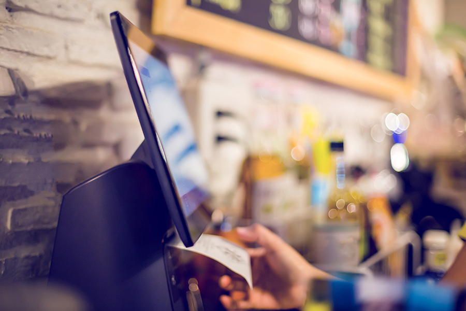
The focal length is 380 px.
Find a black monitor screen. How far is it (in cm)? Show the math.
Location: (164, 130)
Opposite edges: (117, 12), (198, 238)
Size in pixels = √((198 - 117)² + (238 - 12)²) = 240 px
Actual size ≈ 29.8 cm
Depth = focal length · actual size / size in pixels = 380 · 29.8 / 240 = 47.2 cm
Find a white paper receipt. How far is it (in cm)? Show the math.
Location: (222, 254)
Opposite edges: (178, 240), (250, 266)
Size in pixels = √((250 - 178)² + (266 - 240)²) = 77 px
Actual size ≈ 10.0 cm
Depth = focal length · actual size / size in pixels = 380 · 10.0 / 77 = 49.4 cm
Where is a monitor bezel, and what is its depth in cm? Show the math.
Location: (151, 131)
Opposite edges: (116, 11), (191, 245)
Size in pixels = √((191 - 116)² + (245 - 11)²) = 246 px
Actual size ≈ 25.9 cm
Depth = focal length · actual size / size in pixels = 380 · 25.9 / 246 = 40.0 cm
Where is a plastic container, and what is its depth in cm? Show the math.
Location: (435, 252)
Opposite edges: (435, 279), (436, 230)
Size in pixels = √((436 - 435)² + (279 - 230)²) = 49 px
Actual size ≈ 11.1 cm
Depth = focal length · actual size / size in pixels = 380 · 11.1 / 49 = 86.1 cm
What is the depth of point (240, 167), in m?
0.941
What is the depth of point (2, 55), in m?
0.532
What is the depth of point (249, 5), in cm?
95.6
